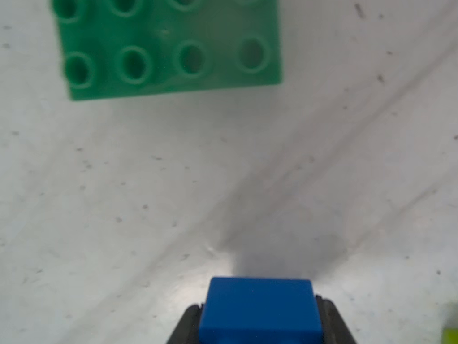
### If a flashlight at the dark green two-by-four brick at pixel (166,25) were aimed straight at the blue brick at pixel (259,326), which way across the photo would its beam point, right or left?
A: right
B: left
A

### If the blue brick at pixel (259,326) tows the dark green two-by-four brick at pixel (166,25) behind it, which way is the pair heading in the image, left or right?
A: right
B: left
A

